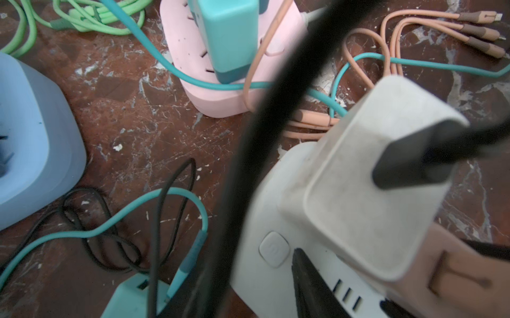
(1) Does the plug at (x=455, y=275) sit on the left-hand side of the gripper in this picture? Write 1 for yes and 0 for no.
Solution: 0
